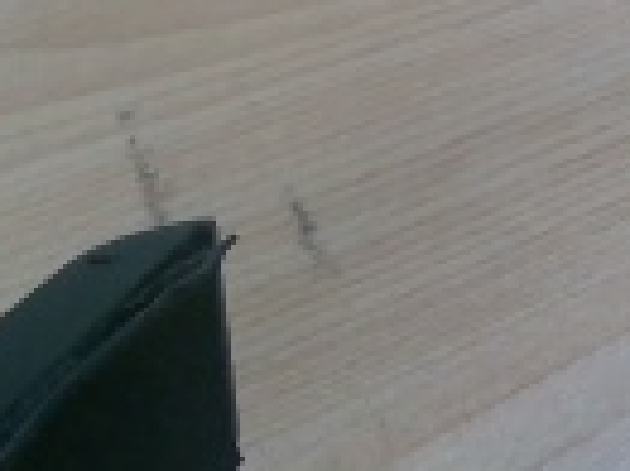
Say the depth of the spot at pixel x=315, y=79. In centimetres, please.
18.8 cm
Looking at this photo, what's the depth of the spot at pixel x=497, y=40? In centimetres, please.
18.5 cm
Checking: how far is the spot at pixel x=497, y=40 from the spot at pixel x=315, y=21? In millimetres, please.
34 mm
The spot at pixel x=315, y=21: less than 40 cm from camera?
yep
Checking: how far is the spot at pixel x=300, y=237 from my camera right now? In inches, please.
6.7 in
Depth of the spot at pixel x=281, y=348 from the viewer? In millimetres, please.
161 mm
